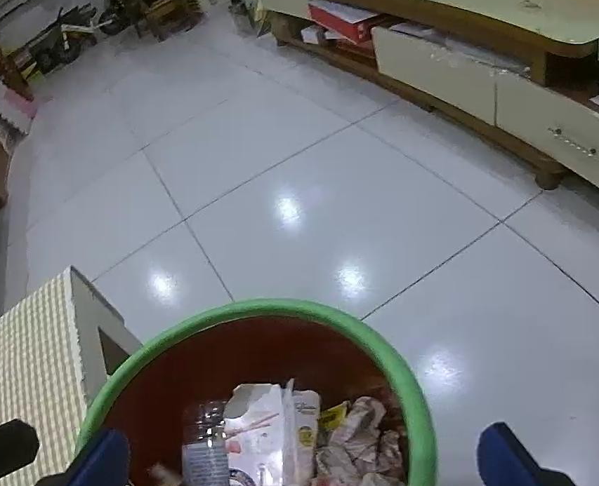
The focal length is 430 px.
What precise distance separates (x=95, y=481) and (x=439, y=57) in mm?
1154

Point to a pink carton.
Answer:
(261, 428)

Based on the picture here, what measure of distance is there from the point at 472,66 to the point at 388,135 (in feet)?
1.120

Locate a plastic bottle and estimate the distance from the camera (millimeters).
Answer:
(205, 463), 300 millimeters

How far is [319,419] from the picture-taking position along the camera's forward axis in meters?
0.287

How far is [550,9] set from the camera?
75.4 cm

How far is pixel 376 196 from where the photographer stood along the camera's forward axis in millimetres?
1045

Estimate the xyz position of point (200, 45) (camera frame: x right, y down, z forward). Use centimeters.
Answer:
(-57.7, -119.0, 233.9)

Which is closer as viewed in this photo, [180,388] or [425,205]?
[180,388]

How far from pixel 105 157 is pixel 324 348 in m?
1.647

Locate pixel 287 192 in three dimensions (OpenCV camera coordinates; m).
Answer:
(-0.031, -0.134, 1.141)

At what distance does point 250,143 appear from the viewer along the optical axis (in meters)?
1.363

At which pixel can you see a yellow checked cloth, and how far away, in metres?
(27, 372), 0.363 metres

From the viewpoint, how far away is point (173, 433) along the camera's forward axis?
1.066ft

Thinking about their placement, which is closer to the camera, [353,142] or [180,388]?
[180,388]

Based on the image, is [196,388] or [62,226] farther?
[62,226]

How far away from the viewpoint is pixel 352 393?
30.7 centimetres

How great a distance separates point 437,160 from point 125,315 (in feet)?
2.897

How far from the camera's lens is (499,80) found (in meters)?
0.881

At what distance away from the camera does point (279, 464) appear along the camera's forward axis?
27.7 cm
